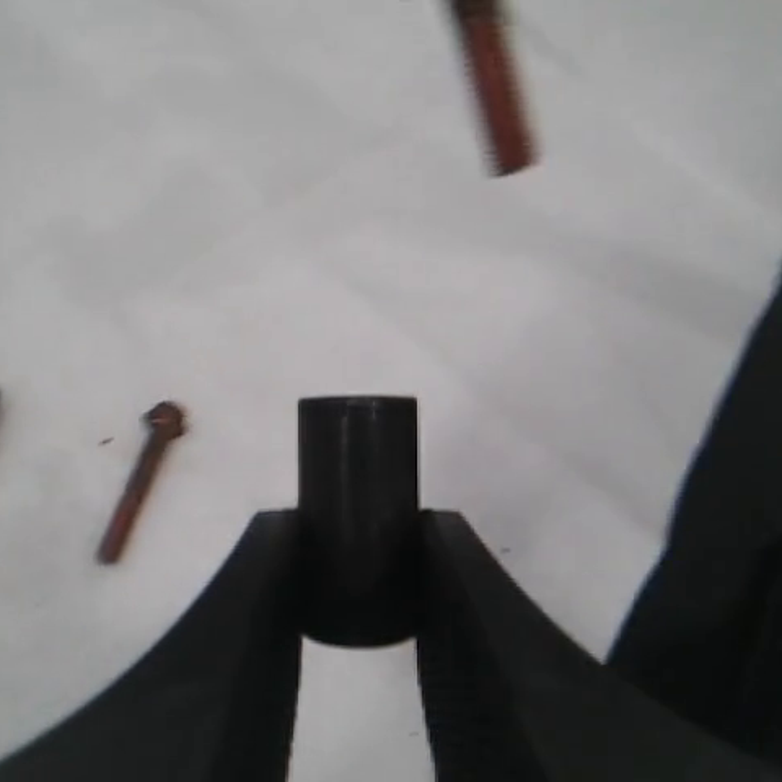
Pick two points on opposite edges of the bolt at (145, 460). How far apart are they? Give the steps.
True span ≈ 7.2 cm
Endpoints: (98, 551), (175, 404)
Span in the image = √((175 − 98)² + (551 − 404)²) = 166 px
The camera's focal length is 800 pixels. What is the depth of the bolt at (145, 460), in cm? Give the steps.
Depth = focal length × true span ÷ span in the image = 800 × 7.2 ÷ 166 = 34.7 cm
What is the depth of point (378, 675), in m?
0.338
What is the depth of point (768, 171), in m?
0.649
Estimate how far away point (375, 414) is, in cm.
11.4
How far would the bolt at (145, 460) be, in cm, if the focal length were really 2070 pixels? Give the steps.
Depth = focal length × true span ÷ span in the image = 2070 × 7.2 ÷ 166 = 89.8 cm
